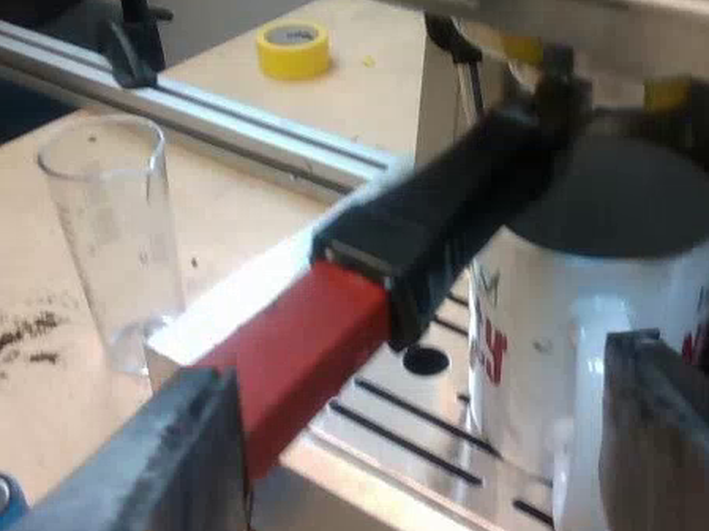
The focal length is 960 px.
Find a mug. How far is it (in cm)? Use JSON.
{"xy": [615, 252], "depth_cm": 28.4}
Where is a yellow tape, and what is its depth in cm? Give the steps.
Position in the image: (291, 46)
Edge pixels: (258, 50), (329, 50)
Apparent span = 329 - 258 = 71 px
Real span ≈ 5.4 cm
Distance from the camera = focal length * real span / apparent span = 960 * 5.4 / 71 = 73.0 cm
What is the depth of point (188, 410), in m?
0.109
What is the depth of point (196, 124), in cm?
63.1
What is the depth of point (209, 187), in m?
0.607
